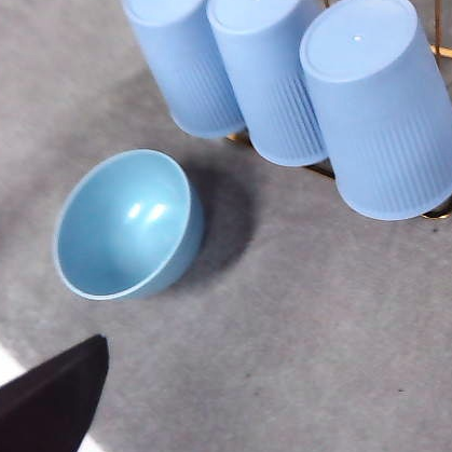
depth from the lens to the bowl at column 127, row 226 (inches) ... 16
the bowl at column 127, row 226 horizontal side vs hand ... left
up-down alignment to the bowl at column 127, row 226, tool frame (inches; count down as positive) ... 3
